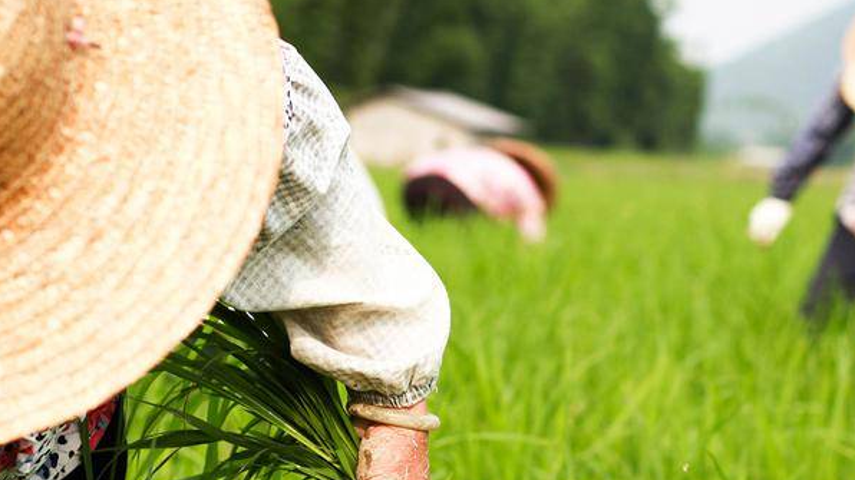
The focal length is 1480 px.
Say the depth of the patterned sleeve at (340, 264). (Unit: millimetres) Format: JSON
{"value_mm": 1145}
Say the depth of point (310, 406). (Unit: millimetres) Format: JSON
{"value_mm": 1242}
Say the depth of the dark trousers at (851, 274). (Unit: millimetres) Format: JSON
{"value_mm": 3022}
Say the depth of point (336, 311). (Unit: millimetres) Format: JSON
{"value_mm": 1167}
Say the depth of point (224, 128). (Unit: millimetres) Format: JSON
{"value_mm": 1002}
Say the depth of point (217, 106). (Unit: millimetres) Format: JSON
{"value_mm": 1003}
